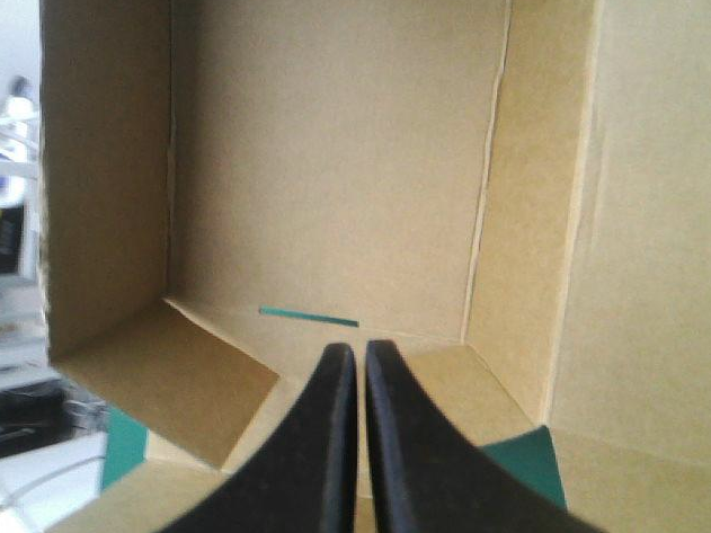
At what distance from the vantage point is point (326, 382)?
9.9 centimetres

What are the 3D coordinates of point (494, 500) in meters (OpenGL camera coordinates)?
(0.016, -0.026, -0.065)

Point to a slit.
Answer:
(309,317)

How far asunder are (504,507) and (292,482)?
0.083 ft

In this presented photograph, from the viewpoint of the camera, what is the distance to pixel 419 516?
0.203 feet

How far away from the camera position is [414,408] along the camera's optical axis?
0.295ft

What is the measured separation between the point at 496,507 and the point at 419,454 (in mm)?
15

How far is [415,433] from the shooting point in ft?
0.270

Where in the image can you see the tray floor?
(336, 163)

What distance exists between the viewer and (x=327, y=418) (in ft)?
0.286

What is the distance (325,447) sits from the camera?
0.079 meters

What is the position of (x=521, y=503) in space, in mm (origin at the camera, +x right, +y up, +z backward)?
(19, -26, -65)

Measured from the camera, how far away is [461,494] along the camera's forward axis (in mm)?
67

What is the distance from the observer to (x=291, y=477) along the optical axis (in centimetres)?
7.2

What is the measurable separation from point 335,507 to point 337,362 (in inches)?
1.65
